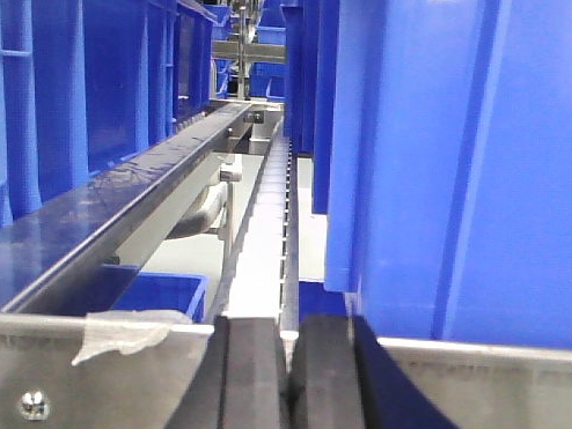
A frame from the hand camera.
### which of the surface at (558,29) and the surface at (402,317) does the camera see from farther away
The surface at (402,317).

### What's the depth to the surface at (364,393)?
~8.9cm.

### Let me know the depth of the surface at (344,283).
~23.5cm.

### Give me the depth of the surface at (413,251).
~18.8cm.

